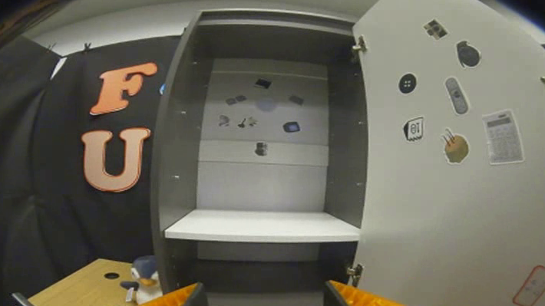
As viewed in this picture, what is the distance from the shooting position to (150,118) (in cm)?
97.2

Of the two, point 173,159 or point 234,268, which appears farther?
point 234,268

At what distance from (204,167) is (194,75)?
334 mm

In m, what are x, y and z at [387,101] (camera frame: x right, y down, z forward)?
(0.207, -0.113, 0.404)

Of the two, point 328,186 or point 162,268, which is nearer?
point 162,268

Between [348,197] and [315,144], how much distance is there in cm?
27.9

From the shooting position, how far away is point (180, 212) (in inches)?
21.47

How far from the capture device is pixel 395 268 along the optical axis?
12.11 inches

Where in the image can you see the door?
(477,173)

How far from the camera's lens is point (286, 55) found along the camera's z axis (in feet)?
2.617

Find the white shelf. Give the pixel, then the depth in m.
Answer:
(261, 225), 0.545 m

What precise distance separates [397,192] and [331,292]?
0.933ft

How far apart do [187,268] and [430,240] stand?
0.607 meters

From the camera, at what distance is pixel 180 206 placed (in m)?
0.554

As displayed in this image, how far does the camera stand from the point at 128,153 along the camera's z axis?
935 mm

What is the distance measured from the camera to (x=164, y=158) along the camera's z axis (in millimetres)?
436

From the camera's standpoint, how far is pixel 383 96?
0.419 meters

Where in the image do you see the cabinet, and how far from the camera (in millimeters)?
(261, 156), 787 millimeters

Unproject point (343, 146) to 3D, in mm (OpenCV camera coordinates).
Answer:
(194, -23, 653)

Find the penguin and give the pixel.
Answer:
(143,278)

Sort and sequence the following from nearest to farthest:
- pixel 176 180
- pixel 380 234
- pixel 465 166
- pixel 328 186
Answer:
pixel 465 166
pixel 380 234
pixel 176 180
pixel 328 186
